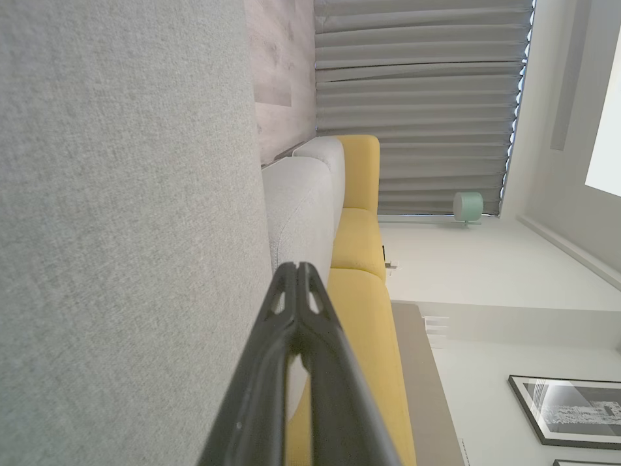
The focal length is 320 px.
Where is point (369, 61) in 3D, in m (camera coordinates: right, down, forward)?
(0.588, -1.728, 3.286)

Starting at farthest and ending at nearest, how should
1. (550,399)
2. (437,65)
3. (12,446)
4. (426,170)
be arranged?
1. (426,170)
2. (437,65)
3. (550,399)
4. (12,446)

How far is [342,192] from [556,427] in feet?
5.722

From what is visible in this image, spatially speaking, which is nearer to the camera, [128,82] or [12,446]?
[12,446]

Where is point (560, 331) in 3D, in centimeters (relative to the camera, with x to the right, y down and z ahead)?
(154.1, 60.7, 197.3)

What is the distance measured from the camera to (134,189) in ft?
0.488

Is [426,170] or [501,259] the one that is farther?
[426,170]

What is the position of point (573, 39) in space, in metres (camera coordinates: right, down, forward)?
(2.346, -1.732, 2.904)

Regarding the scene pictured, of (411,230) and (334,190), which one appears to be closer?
(334,190)

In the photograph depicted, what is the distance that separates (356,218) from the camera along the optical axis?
2.585 metres

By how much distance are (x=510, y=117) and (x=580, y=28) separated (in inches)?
33.96

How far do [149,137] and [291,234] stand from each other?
0.558 m

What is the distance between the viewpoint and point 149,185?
0.159 meters

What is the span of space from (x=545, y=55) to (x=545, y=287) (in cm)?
229.7

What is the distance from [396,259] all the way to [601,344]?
4.528 feet

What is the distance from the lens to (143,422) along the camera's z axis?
0.153 metres

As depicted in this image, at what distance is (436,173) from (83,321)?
383.6 centimetres

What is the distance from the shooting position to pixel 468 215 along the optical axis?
314.4cm

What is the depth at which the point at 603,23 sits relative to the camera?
99.51 inches

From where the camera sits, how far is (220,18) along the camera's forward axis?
0.255 m

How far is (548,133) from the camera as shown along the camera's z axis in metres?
3.222

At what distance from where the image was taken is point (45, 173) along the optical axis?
0.345 ft

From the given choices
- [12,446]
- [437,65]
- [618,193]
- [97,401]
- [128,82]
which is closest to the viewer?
[12,446]
